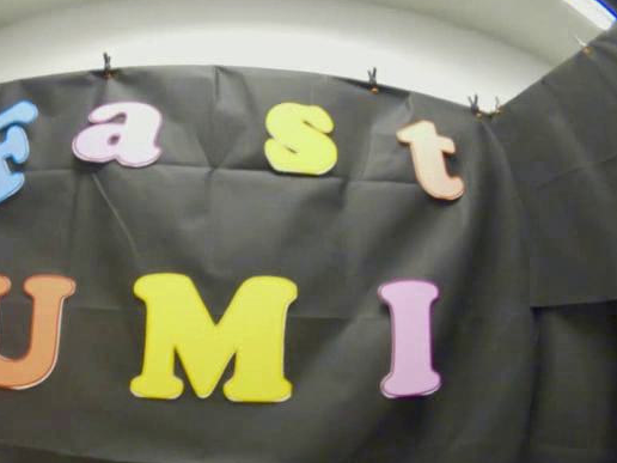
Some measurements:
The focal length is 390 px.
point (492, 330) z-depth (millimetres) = 935
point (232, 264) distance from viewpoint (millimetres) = 812
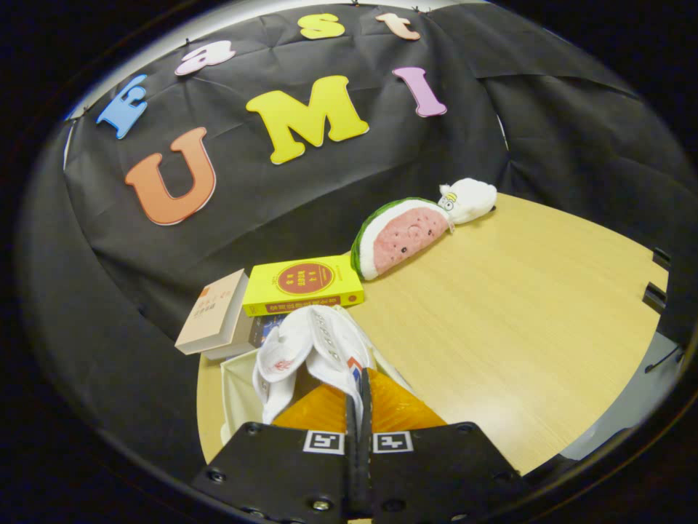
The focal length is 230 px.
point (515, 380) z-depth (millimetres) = 232
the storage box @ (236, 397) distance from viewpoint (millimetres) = 232
